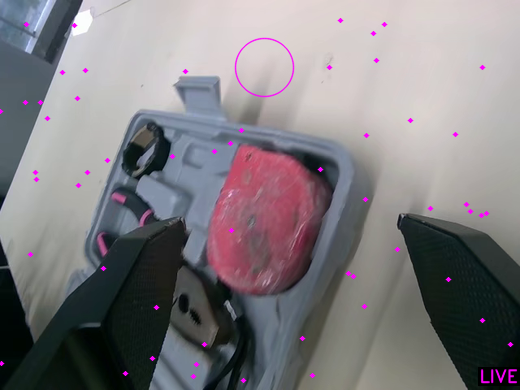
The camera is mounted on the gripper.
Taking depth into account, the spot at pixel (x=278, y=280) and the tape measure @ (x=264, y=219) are 25 mm apart.
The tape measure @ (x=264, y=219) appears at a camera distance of 129 mm.
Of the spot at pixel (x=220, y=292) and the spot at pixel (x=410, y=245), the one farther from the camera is the spot at pixel (x=220, y=292).
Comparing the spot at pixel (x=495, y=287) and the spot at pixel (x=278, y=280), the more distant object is the spot at pixel (x=278, y=280).
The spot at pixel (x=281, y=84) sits 164 mm from the camera.
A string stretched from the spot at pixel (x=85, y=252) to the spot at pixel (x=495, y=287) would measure 257 mm.
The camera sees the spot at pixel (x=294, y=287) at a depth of 117 mm.
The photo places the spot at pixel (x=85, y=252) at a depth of 245 mm.
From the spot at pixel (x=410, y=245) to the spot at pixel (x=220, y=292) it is 87 mm.
